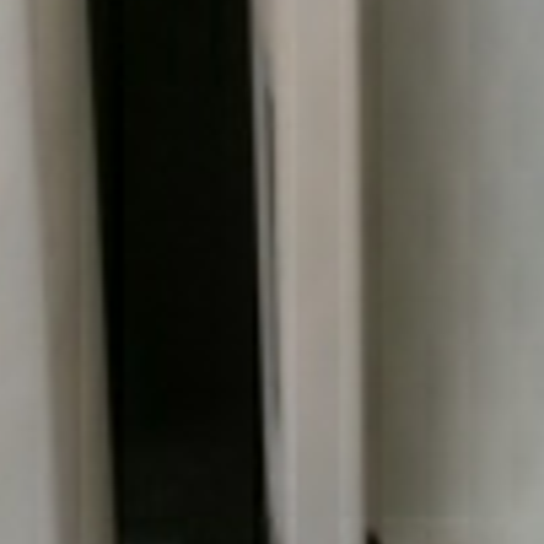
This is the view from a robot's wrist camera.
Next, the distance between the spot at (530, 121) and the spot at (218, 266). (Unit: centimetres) 3.6 cm
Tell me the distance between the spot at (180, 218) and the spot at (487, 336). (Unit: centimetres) 3.0 cm
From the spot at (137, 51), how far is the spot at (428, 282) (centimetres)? 3.0 cm
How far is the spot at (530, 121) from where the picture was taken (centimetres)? 9.1 cm
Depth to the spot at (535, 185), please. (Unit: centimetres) 9.2 cm
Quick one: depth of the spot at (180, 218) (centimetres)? 7.8 cm
